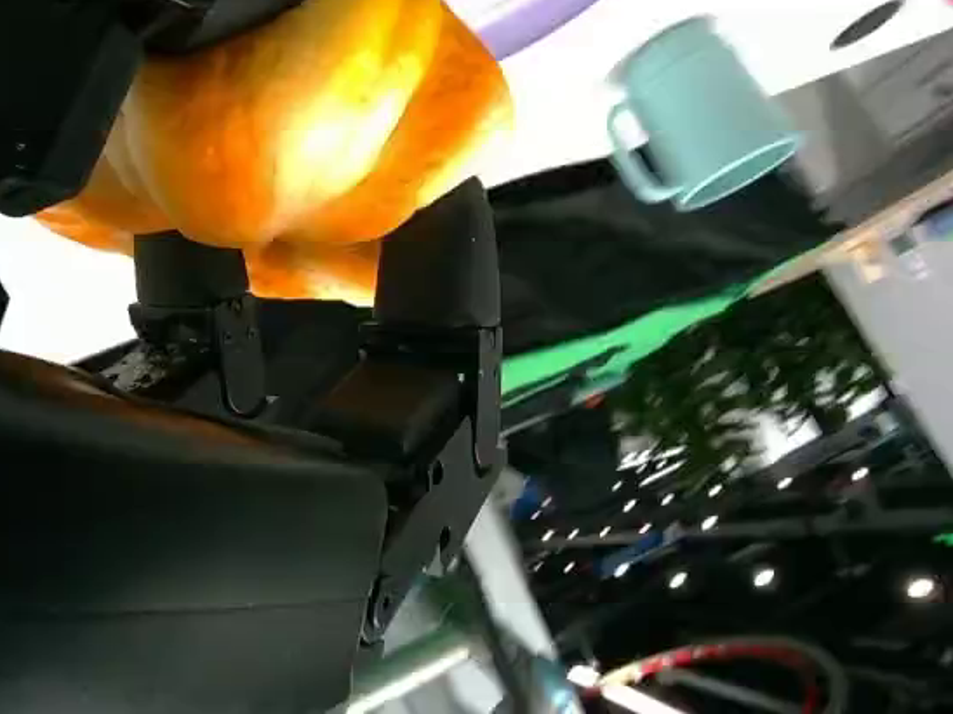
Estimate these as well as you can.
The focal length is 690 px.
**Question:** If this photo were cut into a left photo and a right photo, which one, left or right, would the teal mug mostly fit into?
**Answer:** Right

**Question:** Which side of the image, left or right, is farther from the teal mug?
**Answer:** Left

